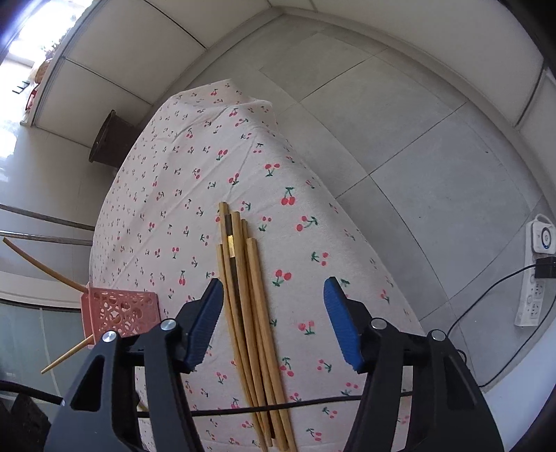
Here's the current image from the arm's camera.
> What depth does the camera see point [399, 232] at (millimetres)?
Roughly 350 millimetres
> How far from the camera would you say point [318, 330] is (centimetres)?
Roughly 14.3 centimetres
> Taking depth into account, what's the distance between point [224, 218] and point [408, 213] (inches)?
Roughly 13.2 inches
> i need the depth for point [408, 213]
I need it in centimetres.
Roughly 34.6 centimetres
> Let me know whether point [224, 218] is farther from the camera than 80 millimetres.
Yes
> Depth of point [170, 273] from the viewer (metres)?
Roughly 0.235 metres
